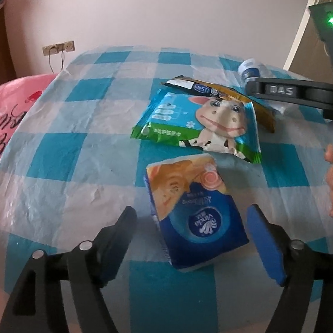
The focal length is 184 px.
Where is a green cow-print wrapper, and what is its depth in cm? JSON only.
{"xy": [209, 121], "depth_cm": 15.2}
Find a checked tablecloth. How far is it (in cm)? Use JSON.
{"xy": [74, 144], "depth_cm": 15.0}
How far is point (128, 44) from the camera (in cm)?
110.5
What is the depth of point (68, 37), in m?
0.945
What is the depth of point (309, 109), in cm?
26.5
